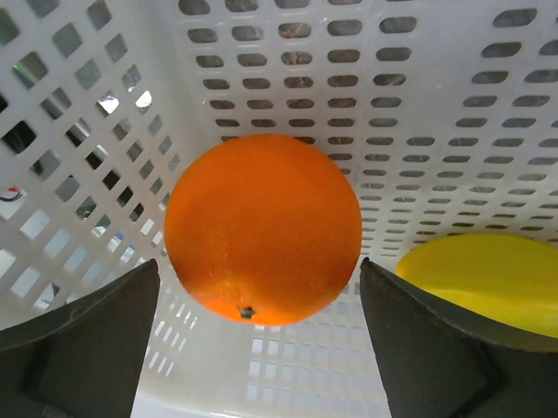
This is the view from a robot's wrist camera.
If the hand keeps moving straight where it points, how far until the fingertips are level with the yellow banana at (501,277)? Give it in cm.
About 0.6 cm
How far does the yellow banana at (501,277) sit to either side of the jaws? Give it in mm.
Right 114 mm
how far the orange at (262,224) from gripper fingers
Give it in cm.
About 3.0 cm
